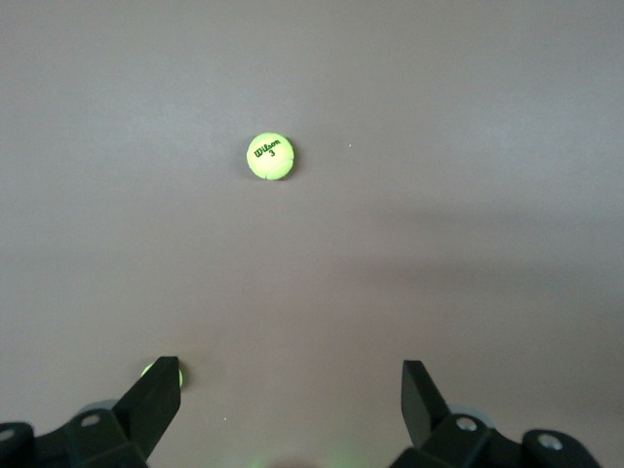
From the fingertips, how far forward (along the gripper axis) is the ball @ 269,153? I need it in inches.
15.3 inches
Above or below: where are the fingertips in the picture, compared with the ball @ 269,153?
below
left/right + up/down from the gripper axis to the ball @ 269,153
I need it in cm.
left by 5.5 centimetres and up by 14.9 centimetres
